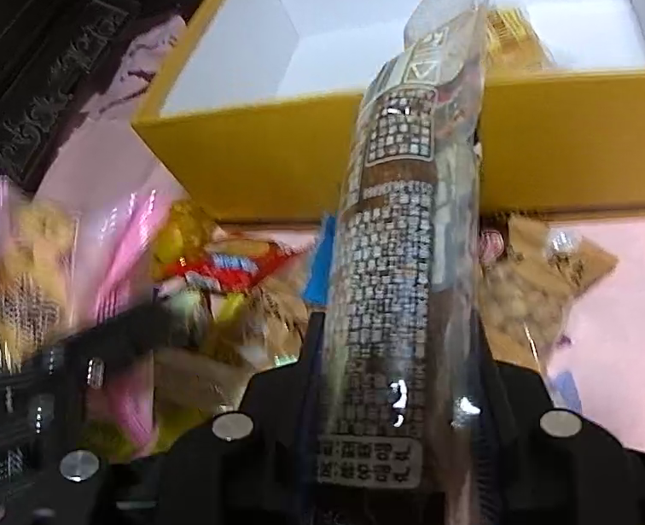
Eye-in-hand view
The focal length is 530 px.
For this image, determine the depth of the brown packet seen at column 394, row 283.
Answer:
I'd estimate 0.100 m.
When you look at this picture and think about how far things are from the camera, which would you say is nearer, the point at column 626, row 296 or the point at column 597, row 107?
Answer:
Looks like the point at column 597, row 107.
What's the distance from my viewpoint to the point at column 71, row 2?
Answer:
Depth: 0.534 m.
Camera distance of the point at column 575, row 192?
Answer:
Approximately 0.262 m.
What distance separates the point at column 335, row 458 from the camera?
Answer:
Close to 0.090 m.
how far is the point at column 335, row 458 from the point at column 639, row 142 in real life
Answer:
Around 0.217 m.
